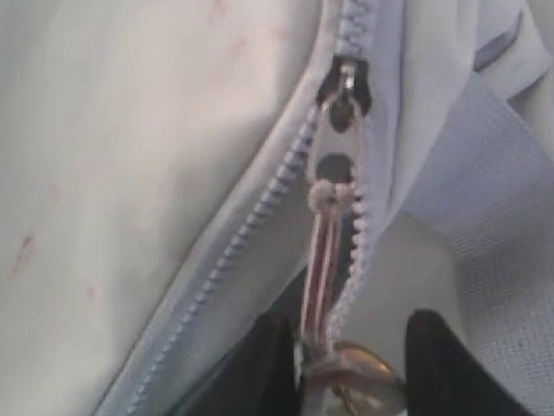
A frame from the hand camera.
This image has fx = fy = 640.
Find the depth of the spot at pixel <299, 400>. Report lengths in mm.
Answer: Approx. 118 mm.
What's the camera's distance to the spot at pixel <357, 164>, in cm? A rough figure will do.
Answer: Approx. 10 cm.
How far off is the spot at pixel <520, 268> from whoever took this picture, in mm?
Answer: Approx. 156 mm.
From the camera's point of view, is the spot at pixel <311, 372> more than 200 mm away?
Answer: Nope.
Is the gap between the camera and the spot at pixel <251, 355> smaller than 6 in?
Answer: Yep.
